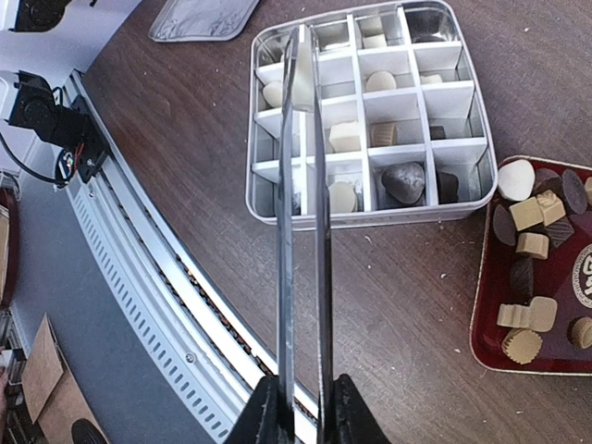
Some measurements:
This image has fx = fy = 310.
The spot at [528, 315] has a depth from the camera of 18 centimetres.
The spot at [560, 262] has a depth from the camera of 19 centimetres.
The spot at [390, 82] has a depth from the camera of 24 centimetres.
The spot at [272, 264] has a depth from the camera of 28 centimetres.
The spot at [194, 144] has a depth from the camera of 33 centimetres.
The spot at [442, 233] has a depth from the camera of 24 centimetres.
